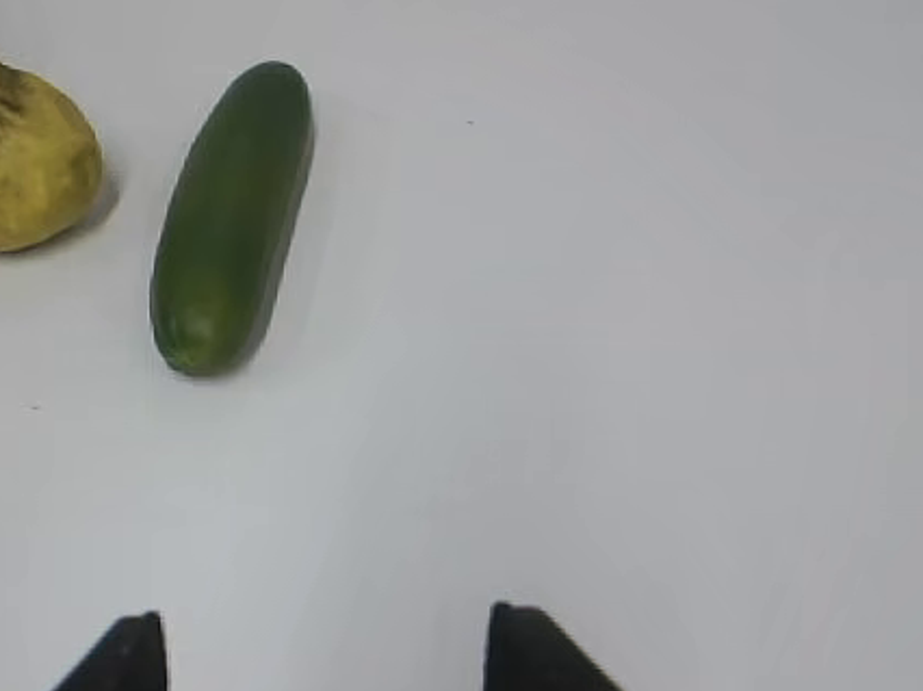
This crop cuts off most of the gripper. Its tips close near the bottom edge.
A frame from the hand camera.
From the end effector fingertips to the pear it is 342 mm.
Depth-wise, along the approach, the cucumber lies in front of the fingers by 320 mm.
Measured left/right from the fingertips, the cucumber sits 30 mm to the left.
